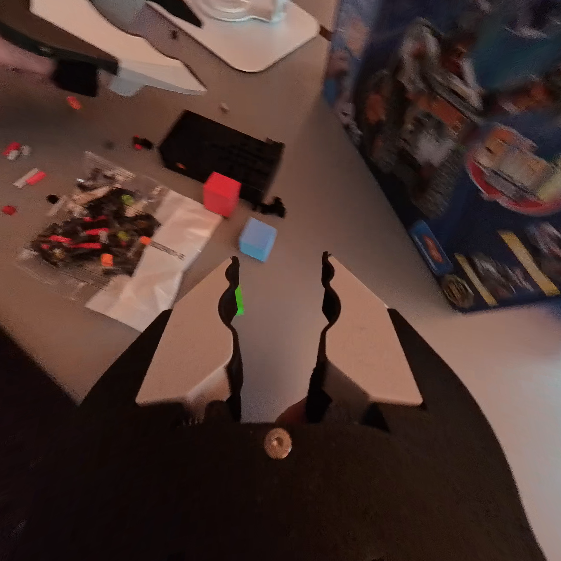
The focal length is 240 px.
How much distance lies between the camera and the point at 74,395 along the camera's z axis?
0.17 m

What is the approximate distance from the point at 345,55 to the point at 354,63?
0.056 ft

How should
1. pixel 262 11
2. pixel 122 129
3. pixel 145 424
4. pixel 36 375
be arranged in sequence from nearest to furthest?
pixel 145 424 < pixel 36 375 < pixel 122 129 < pixel 262 11

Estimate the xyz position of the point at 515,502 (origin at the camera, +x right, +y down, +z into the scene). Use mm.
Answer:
(45, 42, 45)

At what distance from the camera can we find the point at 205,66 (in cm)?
29.0

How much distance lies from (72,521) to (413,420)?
0.230 feet

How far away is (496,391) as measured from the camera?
22.1cm

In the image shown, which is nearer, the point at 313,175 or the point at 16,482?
the point at 16,482

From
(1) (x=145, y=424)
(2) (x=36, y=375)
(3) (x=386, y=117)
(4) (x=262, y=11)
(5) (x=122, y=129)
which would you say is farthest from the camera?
(4) (x=262, y=11)

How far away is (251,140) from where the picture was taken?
0.777ft

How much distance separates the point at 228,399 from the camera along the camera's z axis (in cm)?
18.4

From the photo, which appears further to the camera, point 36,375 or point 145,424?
point 36,375

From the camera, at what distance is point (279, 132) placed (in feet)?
0.91

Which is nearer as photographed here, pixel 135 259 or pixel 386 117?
pixel 135 259

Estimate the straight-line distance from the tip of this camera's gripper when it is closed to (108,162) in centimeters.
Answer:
21.4

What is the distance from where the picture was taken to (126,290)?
19.2 cm

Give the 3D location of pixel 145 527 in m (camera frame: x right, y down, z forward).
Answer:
(-0.022, 0.041, 0.039)

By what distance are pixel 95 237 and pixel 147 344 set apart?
0.587 ft

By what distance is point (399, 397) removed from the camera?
0.06 m

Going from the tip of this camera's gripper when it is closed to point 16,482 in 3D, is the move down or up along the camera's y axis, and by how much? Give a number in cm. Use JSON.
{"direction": "down", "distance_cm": 13.5}

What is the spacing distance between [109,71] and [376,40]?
8.50 inches

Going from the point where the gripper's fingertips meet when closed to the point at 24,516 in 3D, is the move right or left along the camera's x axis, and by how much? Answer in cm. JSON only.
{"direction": "left", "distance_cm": 14.9}

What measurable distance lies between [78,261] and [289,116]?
0.891ft

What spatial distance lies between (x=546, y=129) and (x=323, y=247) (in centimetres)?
15.9

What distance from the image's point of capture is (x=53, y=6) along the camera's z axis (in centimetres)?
13.4

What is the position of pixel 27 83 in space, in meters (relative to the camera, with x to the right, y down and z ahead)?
(-0.264, -0.205, 0.245)

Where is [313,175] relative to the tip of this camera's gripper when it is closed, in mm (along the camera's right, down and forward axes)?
(36, -103, 113)
